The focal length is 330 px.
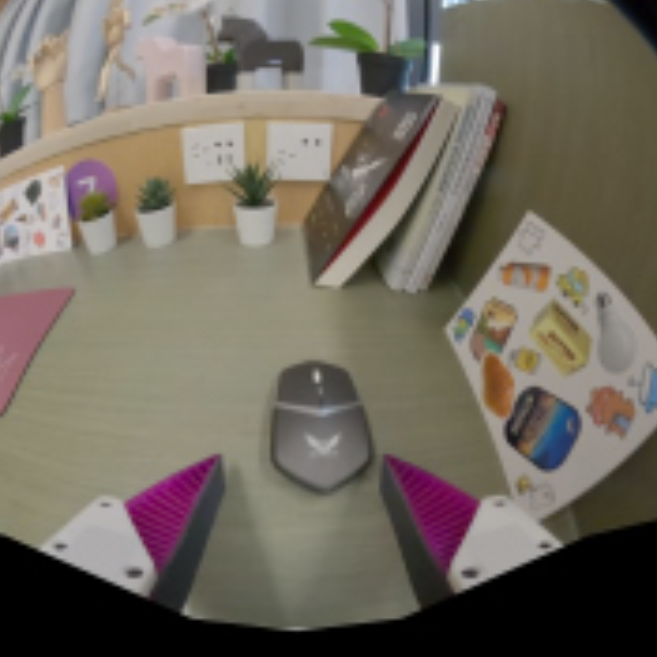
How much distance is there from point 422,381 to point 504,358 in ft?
0.24

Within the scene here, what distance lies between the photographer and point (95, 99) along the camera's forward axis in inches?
19.90

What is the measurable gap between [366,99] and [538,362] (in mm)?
395

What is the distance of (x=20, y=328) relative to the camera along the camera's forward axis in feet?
0.86

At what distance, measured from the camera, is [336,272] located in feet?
1.15

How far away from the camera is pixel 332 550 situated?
160 millimetres

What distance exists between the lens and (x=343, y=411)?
0.21 meters

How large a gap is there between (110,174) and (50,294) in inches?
8.20

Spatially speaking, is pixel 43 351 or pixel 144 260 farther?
pixel 144 260

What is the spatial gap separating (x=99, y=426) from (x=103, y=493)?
60 millimetres

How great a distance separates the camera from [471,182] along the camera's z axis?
0.29m

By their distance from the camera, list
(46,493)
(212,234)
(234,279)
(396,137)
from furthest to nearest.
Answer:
(212,234) → (234,279) → (396,137) → (46,493)

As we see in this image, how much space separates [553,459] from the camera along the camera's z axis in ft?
0.56

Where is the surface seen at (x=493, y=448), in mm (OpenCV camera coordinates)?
(131, 92, 221)

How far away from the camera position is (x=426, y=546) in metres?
0.08

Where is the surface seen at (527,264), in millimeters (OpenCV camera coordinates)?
(171, -54, 239)

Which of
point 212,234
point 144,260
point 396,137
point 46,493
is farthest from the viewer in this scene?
point 212,234

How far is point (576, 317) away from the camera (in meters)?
0.19

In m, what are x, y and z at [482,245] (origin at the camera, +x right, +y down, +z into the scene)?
(0.173, -0.091, 0.330)

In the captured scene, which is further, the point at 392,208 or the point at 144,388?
the point at 392,208

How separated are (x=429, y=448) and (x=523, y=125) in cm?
29.8

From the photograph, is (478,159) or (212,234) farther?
(212,234)

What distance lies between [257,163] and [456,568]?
1.566 ft
